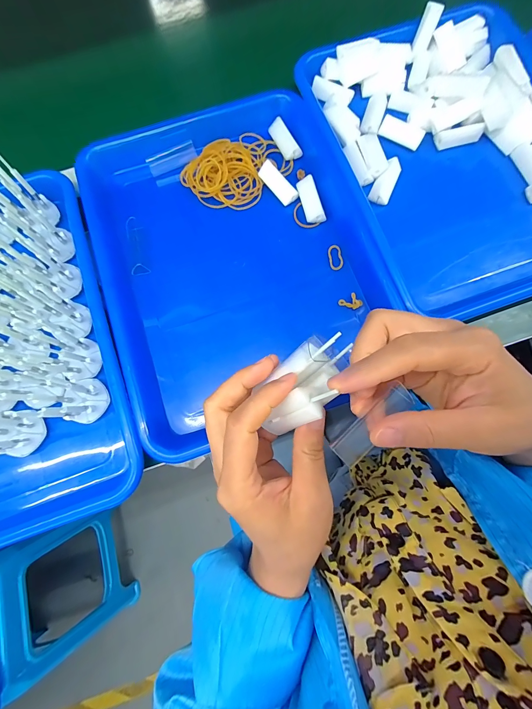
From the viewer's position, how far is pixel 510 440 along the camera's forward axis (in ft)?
0.507

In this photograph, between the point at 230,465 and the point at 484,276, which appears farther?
the point at 484,276

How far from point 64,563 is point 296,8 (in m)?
2.217

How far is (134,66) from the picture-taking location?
3.890ft

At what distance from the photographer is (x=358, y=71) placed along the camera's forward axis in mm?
333

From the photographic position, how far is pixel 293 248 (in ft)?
1.009

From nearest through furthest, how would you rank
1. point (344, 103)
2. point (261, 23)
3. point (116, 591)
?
point (344, 103) < point (116, 591) < point (261, 23)

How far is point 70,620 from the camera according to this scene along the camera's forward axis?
3.209 ft

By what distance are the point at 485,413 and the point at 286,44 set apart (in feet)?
5.866

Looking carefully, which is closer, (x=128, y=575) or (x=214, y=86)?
(x=128, y=575)

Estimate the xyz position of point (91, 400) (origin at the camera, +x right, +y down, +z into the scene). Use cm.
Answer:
(-15.6, 4.1, 27.0)

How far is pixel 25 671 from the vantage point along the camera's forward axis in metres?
0.569

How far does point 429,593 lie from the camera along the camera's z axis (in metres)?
0.185

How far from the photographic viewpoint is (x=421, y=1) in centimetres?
115.8

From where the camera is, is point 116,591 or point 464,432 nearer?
point 464,432

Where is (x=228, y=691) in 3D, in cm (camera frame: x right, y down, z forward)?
(-2.4, 22.0, 19.8)

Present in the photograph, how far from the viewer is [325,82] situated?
337 millimetres

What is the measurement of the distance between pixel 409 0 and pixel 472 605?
5.915ft

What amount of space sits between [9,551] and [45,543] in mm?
70

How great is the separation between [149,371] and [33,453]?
12.2 centimetres

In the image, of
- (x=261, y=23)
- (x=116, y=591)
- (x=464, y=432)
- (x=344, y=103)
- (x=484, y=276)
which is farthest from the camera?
(x=261, y=23)

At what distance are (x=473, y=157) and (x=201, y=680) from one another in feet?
1.728

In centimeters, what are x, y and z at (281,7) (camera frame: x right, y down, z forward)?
(6.3, -138.6, 120.9)
